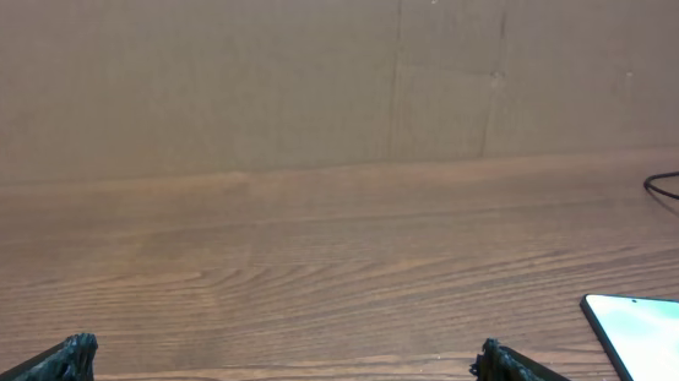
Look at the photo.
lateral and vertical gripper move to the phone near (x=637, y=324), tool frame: 26.3 cm right, 13.1 cm down
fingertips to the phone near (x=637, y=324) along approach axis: 16.6 cm
